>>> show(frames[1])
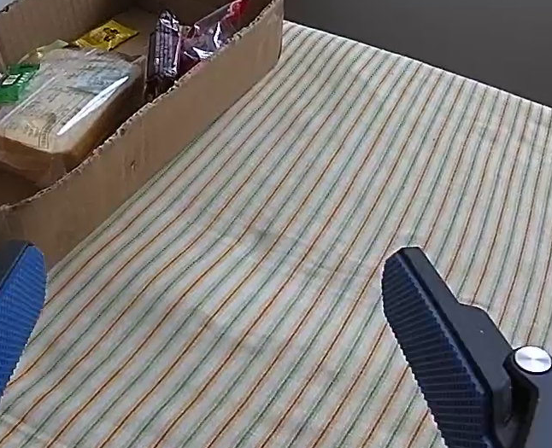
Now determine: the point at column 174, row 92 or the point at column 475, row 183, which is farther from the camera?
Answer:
the point at column 475, row 183
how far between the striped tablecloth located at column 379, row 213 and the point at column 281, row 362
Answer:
109 millimetres
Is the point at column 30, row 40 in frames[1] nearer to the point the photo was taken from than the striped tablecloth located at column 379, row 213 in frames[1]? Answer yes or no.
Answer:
no
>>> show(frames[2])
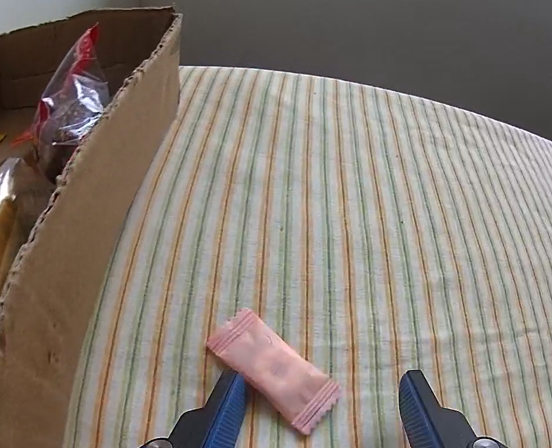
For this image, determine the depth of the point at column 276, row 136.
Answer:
201 millimetres
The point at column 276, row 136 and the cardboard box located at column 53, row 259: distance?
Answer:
143 millimetres
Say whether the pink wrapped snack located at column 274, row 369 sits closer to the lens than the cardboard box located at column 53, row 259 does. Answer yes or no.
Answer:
no
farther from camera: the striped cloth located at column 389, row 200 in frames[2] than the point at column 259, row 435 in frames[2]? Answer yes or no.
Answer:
yes
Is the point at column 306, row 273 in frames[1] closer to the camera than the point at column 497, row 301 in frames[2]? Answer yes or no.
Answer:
no
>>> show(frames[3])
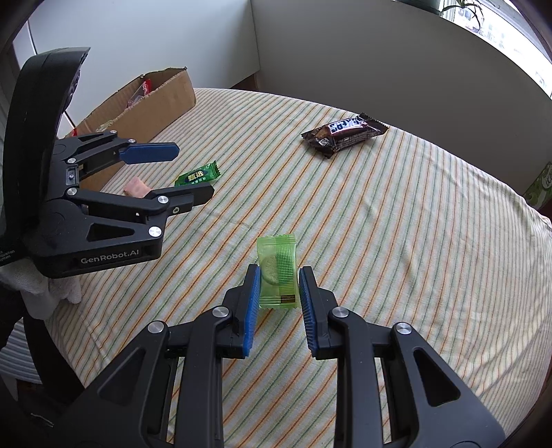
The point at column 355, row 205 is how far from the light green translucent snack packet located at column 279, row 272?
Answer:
85 millimetres
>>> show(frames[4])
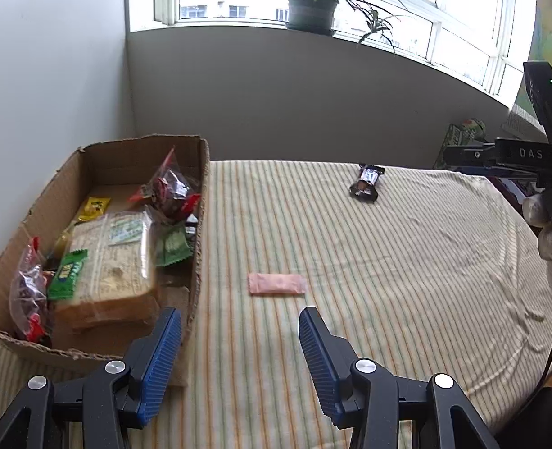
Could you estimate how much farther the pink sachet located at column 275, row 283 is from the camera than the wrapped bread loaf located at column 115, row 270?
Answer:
67 millimetres
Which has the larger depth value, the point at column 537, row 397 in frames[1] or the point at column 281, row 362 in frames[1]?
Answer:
the point at column 281, row 362 in frames[1]
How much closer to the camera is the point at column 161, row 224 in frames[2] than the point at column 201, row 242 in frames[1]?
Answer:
130 millimetres
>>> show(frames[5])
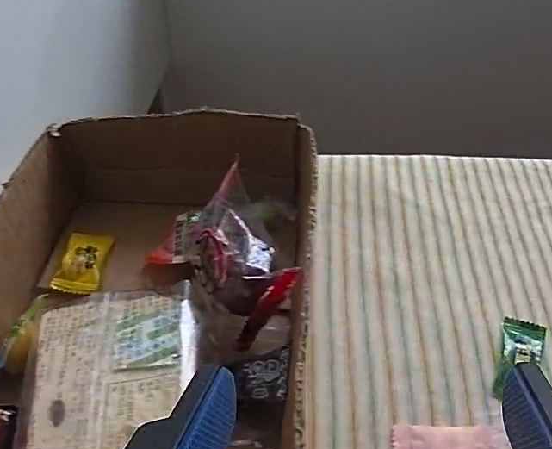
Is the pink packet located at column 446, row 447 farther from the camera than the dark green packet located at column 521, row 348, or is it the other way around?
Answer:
the dark green packet
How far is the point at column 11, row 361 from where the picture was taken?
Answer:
233 millimetres
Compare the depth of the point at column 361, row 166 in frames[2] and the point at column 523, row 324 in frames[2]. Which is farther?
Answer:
the point at column 361, row 166 in frames[2]
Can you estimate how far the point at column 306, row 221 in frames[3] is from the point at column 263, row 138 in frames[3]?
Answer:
109 millimetres
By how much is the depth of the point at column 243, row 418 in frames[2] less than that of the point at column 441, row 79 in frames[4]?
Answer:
651 millimetres
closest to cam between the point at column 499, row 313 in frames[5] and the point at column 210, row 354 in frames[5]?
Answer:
the point at column 210, row 354 in frames[5]
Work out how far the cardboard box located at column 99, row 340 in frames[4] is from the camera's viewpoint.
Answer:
167 millimetres
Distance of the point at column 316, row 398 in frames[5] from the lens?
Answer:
240 millimetres
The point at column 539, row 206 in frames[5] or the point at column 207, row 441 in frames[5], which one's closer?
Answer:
the point at column 207, row 441 in frames[5]
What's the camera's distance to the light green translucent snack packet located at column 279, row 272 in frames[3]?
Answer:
123 millimetres
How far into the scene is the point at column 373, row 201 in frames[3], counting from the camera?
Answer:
164 millimetres
